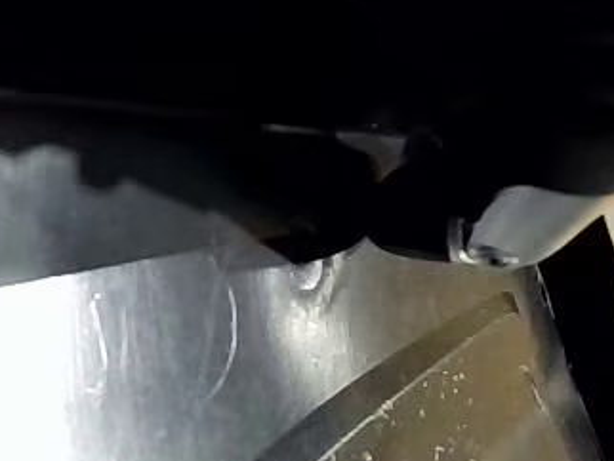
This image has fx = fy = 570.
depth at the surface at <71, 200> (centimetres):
6.6
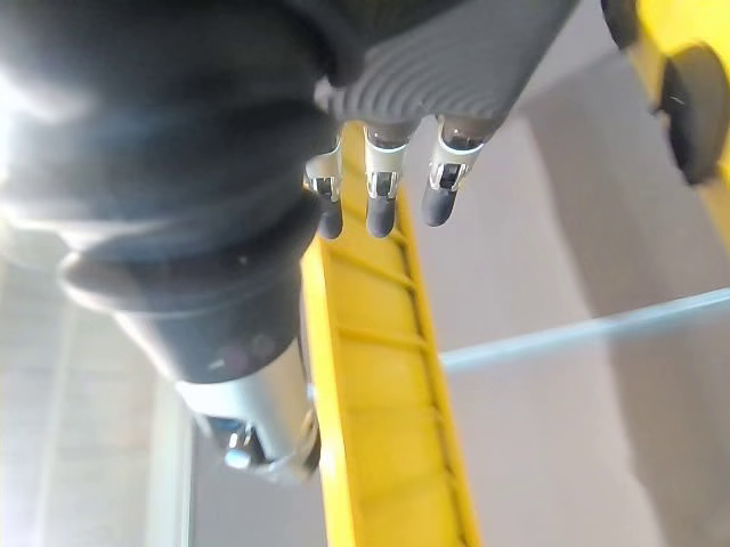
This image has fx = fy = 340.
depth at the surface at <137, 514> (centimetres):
179.1
